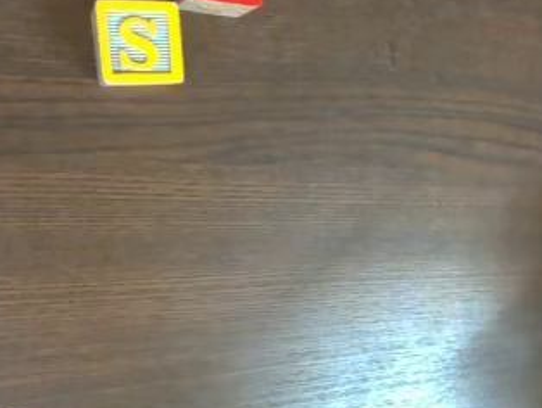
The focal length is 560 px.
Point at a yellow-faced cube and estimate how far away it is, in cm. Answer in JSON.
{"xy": [138, 33], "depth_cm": 21.1}
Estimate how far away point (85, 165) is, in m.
0.242
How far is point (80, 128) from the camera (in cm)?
23.8
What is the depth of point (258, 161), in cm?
27.3
